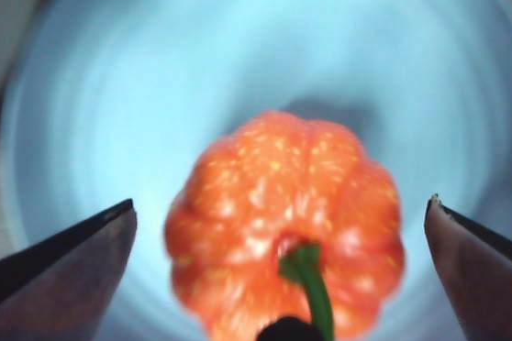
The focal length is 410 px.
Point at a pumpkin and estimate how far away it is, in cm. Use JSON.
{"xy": [283, 224], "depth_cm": 11.8}
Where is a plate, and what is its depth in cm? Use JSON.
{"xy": [258, 30], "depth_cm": 17.6}
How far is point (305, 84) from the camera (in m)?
0.177
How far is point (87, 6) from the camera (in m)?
0.160
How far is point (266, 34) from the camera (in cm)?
17.6
